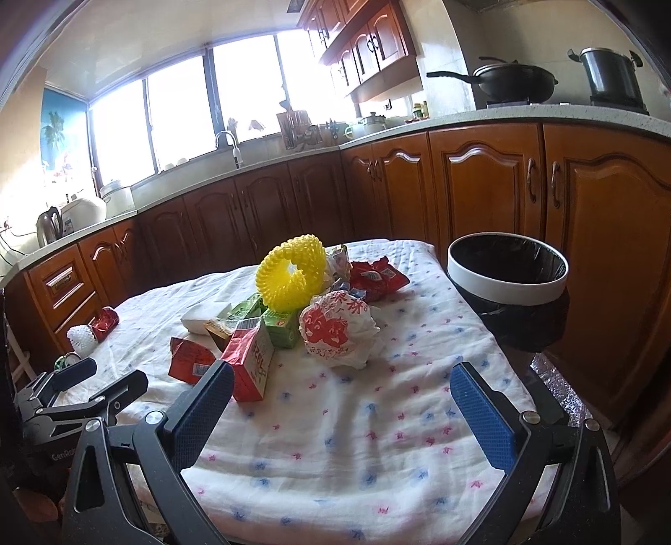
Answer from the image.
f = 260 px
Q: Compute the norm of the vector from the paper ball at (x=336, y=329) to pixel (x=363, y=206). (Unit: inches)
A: Approximately 54.7in
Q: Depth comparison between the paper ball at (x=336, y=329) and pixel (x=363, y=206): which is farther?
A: Pixel (x=363, y=206)
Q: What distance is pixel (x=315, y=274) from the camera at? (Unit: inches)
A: Approximately 10.9in
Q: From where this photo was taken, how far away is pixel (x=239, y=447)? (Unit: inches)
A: Approximately 6.8in
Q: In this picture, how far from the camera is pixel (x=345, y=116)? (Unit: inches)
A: Approximately 76.8in
